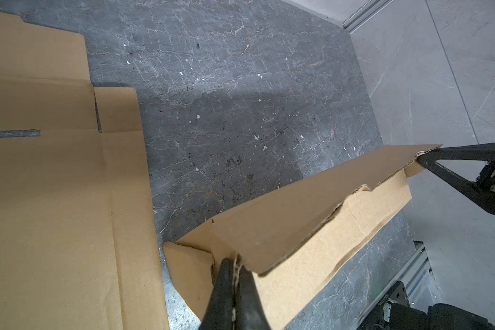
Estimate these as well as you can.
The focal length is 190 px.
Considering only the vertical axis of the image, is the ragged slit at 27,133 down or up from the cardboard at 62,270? up
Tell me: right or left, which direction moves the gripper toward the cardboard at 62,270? left
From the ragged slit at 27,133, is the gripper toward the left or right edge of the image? right
